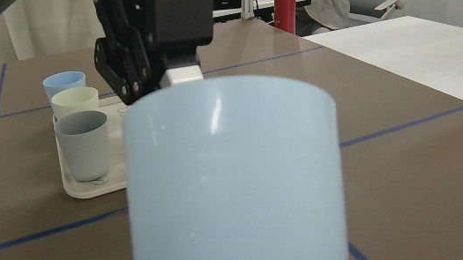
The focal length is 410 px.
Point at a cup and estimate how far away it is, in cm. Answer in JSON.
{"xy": [236, 207], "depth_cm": 12.8}
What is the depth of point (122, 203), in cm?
54.3
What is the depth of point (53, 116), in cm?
79.1
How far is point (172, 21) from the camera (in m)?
0.18
